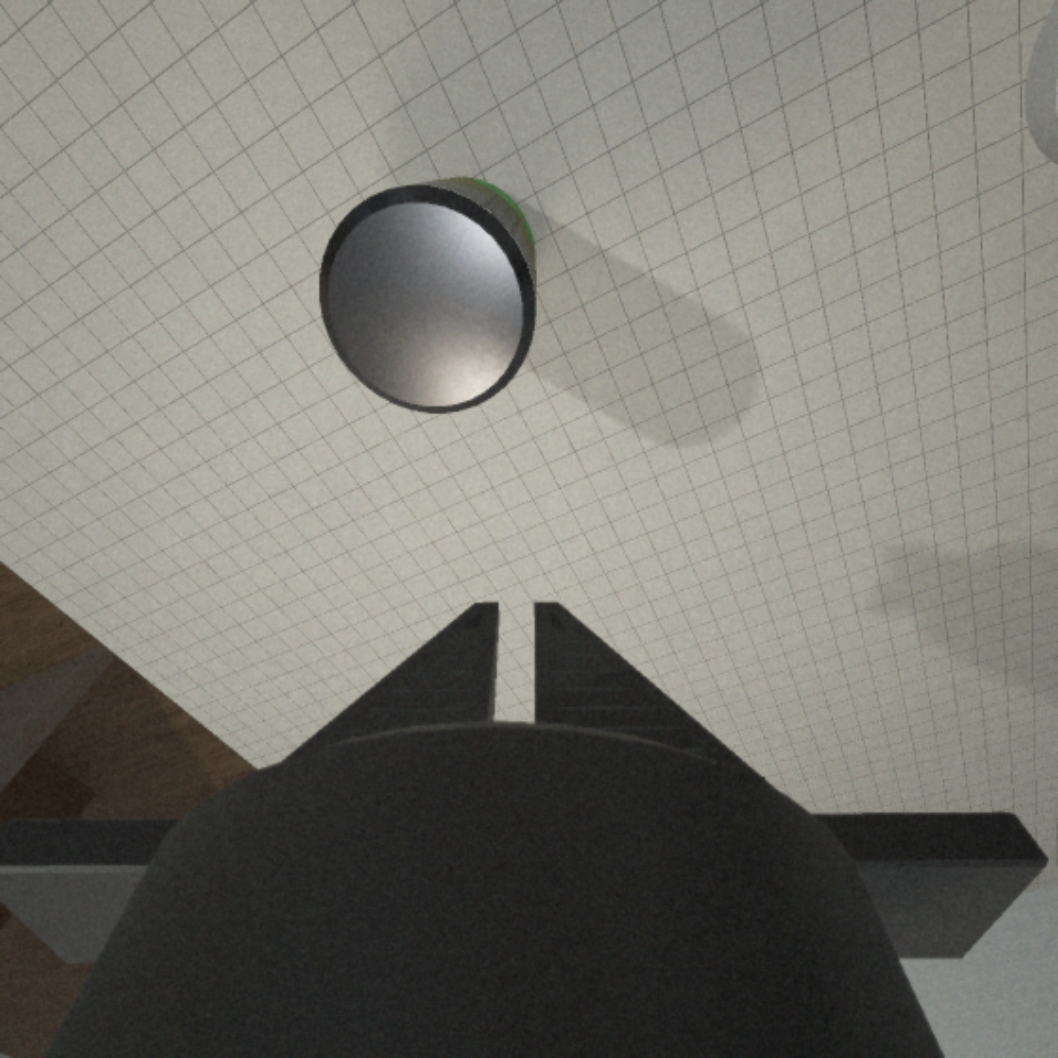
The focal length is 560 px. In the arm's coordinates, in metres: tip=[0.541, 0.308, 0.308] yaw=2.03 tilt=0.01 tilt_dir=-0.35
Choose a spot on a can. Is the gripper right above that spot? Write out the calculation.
Can: pixel (431, 293)
Where the gripper would land: (527, 335)
Offset right in the image ≈ -0.027 m
Offset up in the image ≈ 0.042 m
Image right, in the arm's axes = (cos(yaw), sin(yaw)) = (cos(2.03), sin(2.03)) = (-0.443, 0.896)
Image up, in the arm's axes = (-sin(yaw), cos(yaw)) = (-0.896, -0.443)
Move = offset right * image right + offset up * image up = -0.027 * (-0.443, 0.896) + 0.042 * (-0.896, -0.443) = (-0.026, -0.043) m
New position = tip + move = (0.541, 0.308) + (-0.026, -0.043) = (0.515, 0.265) m
Distance to move = sqrt((-0.026)^2 + (-0.043)^2) = 0.050 m
Lined up (within 0.02 m)? 0.050 >= 0.02, so no
